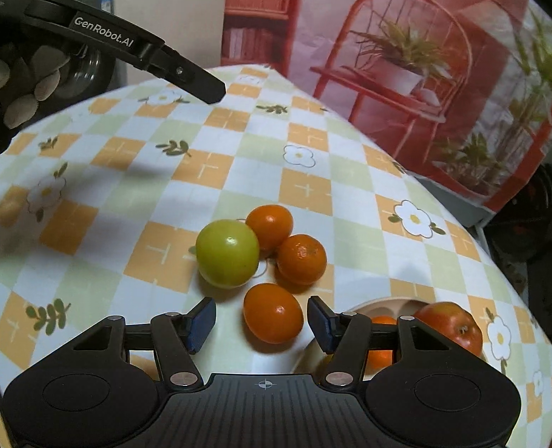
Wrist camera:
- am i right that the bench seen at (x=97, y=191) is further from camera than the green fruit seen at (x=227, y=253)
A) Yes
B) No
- A)
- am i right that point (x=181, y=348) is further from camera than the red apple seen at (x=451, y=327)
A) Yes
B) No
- B)
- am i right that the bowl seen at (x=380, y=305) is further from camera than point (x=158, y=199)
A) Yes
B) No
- B)
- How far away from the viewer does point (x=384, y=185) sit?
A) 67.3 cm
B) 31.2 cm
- B)
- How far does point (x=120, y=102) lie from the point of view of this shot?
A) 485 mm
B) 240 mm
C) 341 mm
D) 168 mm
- C)
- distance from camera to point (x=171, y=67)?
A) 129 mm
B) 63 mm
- A)
